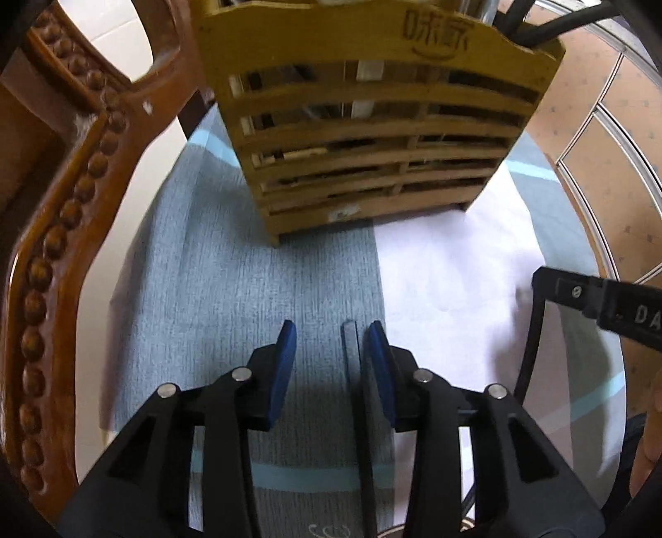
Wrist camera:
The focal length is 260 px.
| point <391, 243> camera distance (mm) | 153 |
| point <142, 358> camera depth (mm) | 109 |
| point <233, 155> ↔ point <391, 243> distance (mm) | 136 |
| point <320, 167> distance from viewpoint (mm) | 99 |
